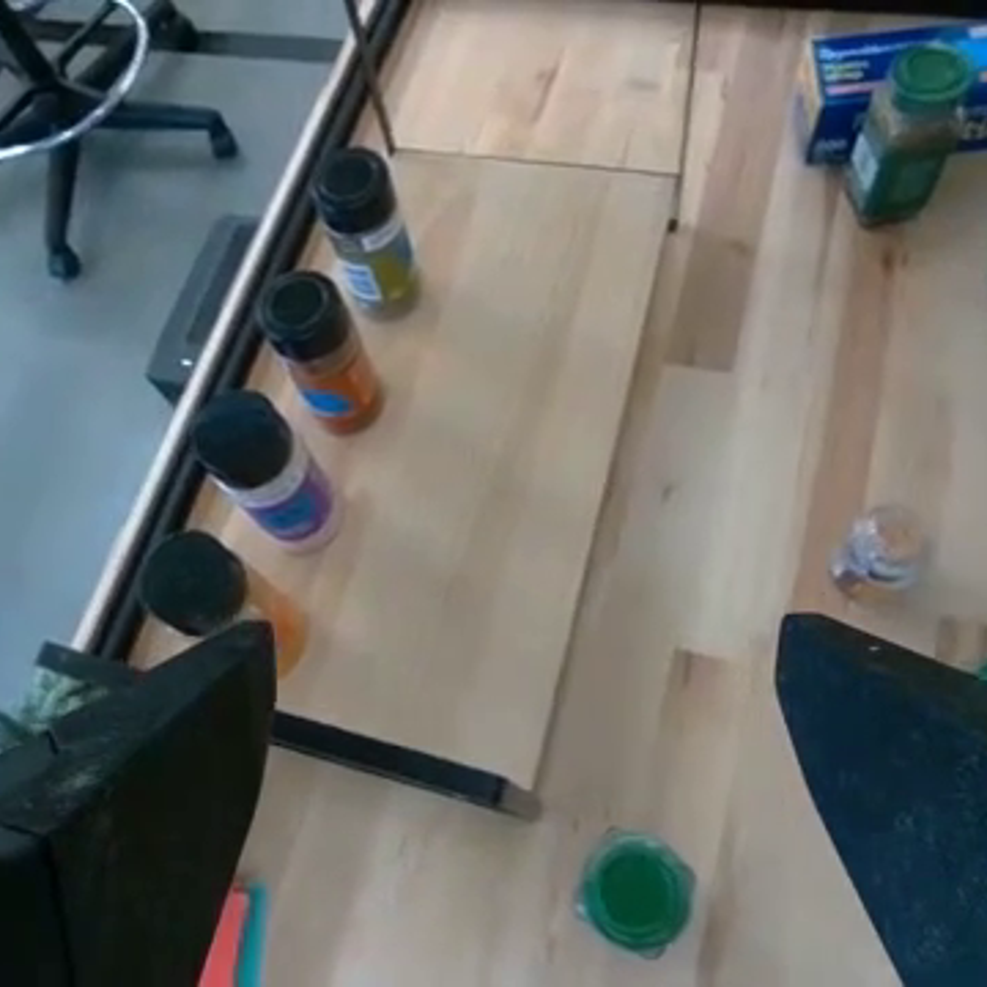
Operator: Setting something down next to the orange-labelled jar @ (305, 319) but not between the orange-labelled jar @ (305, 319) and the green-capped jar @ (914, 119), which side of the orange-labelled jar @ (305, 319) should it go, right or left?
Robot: left
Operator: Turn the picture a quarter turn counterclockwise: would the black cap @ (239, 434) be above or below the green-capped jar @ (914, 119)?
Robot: below
